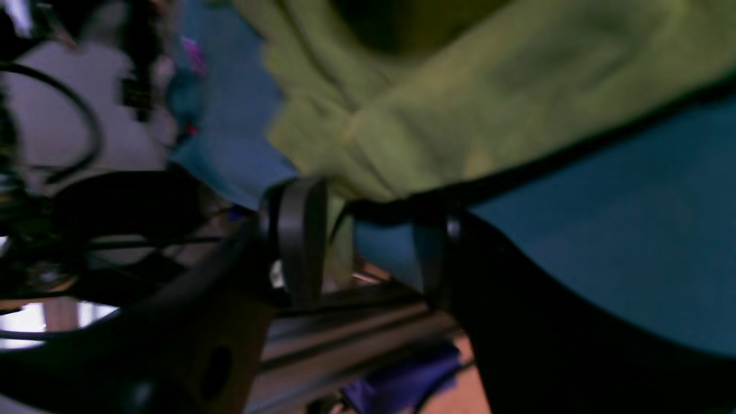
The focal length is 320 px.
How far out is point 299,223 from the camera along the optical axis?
8.4 cm
